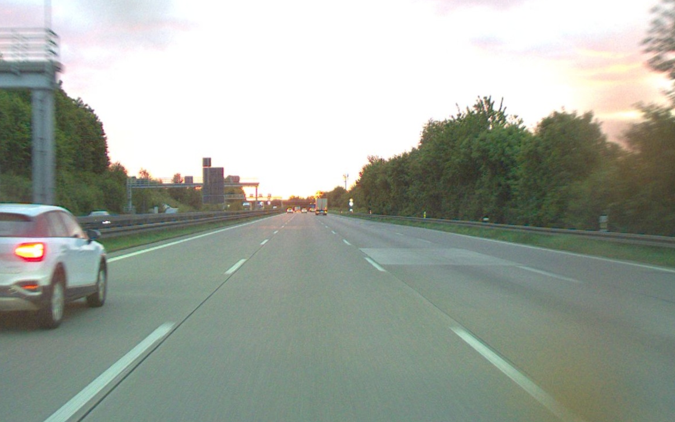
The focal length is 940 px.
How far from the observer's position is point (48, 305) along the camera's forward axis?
11.2m

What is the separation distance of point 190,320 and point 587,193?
123ft

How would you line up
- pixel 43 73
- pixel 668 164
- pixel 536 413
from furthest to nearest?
pixel 668 164
pixel 43 73
pixel 536 413

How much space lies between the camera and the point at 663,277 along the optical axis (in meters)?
20.9

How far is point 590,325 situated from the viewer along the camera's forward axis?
40.5 feet

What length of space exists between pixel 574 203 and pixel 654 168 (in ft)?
24.7

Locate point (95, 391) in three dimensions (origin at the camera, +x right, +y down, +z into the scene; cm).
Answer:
(-198, 141, 764)

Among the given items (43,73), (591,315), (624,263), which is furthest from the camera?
(43,73)

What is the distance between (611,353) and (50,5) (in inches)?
962

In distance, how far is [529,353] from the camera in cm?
994

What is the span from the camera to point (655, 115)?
37.7 m

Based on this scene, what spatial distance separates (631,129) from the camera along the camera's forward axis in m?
41.8

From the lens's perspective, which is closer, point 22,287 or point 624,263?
point 22,287

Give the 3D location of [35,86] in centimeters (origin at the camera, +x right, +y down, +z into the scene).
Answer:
(-968, -380, 2992)

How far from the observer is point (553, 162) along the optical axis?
56176mm

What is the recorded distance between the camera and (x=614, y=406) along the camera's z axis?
7256 millimetres

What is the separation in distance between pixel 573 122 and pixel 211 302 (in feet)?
138

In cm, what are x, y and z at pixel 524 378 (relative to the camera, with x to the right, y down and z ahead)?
(167, 143, 841)

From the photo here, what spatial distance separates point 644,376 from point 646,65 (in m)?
24.6

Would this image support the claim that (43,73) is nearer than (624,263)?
No

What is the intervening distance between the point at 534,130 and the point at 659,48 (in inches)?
1145

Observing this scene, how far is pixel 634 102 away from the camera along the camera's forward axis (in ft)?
135
